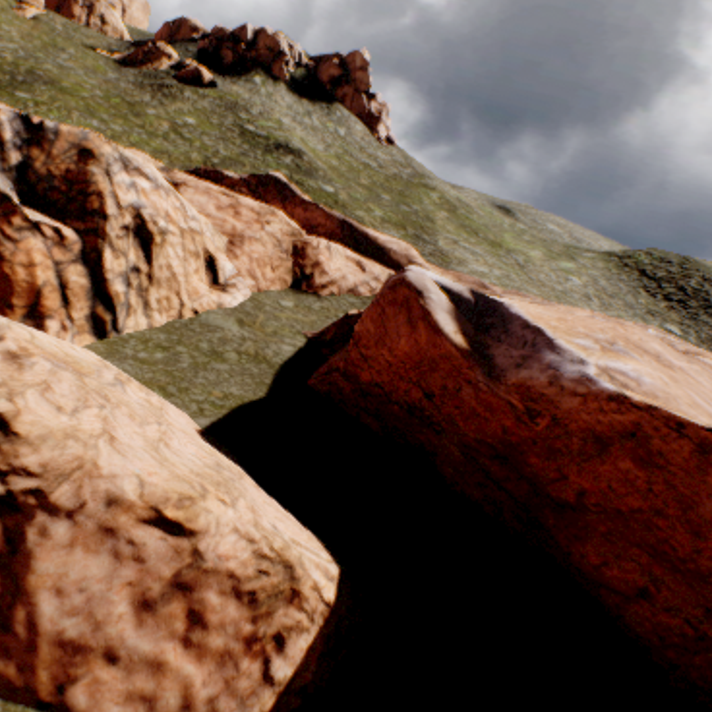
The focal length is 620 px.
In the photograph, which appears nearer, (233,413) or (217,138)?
(233,413)

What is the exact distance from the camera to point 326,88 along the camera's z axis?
74.1 m

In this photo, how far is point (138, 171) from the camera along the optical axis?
23.1m

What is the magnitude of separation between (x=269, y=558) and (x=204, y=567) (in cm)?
133

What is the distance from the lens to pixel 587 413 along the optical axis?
569 inches

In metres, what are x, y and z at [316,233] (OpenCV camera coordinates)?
(-2.60, -7.24, 36.79)

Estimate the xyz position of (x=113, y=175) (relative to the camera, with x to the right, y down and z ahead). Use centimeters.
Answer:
(-901, -666, 2180)

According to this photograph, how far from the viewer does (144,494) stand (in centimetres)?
1138

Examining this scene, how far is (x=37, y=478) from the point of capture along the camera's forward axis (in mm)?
10626

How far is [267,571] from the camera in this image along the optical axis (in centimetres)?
1173

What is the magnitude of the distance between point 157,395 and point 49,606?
8.15m

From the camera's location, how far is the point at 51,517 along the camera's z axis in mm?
10418

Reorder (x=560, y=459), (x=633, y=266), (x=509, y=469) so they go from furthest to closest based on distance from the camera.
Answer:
(x=633, y=266)
(x=509, y=469)
(x=560, y=459)

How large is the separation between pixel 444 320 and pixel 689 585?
829 centimetres

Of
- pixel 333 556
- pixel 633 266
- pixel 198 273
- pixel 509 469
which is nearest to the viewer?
pixel 333 556

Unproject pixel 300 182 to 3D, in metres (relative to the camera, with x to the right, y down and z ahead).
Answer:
(-4.63, -13.46, 48.38)

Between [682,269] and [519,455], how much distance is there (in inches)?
1896

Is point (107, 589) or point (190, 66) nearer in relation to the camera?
point (107, 589)

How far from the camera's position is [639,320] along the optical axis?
157 ft

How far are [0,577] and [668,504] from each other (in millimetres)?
13185

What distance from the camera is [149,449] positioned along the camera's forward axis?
12.6m

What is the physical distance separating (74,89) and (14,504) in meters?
48.0

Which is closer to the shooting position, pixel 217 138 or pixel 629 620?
pixel 629 620
